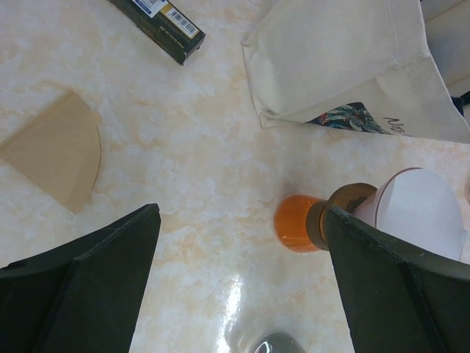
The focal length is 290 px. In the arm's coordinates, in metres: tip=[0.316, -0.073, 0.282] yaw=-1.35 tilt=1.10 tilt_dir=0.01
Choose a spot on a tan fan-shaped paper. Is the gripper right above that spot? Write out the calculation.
Tan fan-shaped paper: at (56, 151)
Spot straight below the gripper: (169, 224)
Gap right in the image ≈ -0.143 m
Gap up in the image ≈ 0.088 m
Image right, in the arm's axes = (cos(yaw), sin(yaw)) = (cos(-1.35), sin(-1.35)) = (0.219, -0.976)
Image up, in the arm's axes = (-sin(yaw), cos(yaw)) = (0.976, 0.219)
Move = gap right * image right + gap up * image up = -0.143 * (0.219, -0.976) + 0.088 * (0.976, 0.219) = (0.055, 0.159) m
Target = tip + move = (0.316, -0.073) + (0.055, 0.159) = (0.371, 0.086) m
Length of the move = sqrt(0.055^2 + 0.159^2) = 0.168 m
Lined up (within 0.02 m)? 0.168 >= 0.02, so no
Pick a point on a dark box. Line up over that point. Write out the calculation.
Dark box: at (157, 18)
Spot straight below the gripper: (169, 224)
Gap right in the image ≈ -0.035 m
Gap up in the image ≈ 0.269 m
Image right, in the arm's axes = (cos(yaw), sin(yaw)) = (cos(-1.35), sin(-1.35)) = (0.219, -0.976)
Image up, in the arm's axes = (-sin(yaw), cos(yaw)) = (0.976, 0.219)
Move = gap right * image right + gap up * image up = -0.035 * (0.219, -0.976) + 0.269 * (0.976, 0.219) = (0.255, 0.093) m
Target = tip + move = (0.316, -0.073) + (0.255, 0.093) = (0.571, 0.020) m
Length of the move = sqrt(0.255^2 + 0.093^2) = 0.271 m
Lined up already (within 0.02 m)? 0.271 >= 0.02, so no
